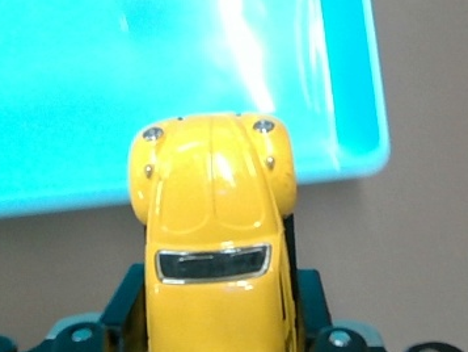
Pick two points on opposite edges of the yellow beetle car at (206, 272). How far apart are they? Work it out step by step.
Physical span ≈ 3.8 cm
Endpoints: (145, 275), (292, 269)
Span in the image = √((292 − 145)² + (275 − 269)²) = 147 px
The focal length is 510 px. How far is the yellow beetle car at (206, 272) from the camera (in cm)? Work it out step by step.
Depth = focal length × physical span / span in the image = 510 × 3.8 / 147 = 13.2 cm
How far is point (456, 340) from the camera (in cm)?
36.9
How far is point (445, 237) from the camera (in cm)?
37.4
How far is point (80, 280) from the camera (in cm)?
36.6
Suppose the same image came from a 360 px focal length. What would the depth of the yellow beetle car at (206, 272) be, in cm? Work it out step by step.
Depth = focal length × physical span / span in the image = 360 × 3.8 / 147 = 9.3 cm
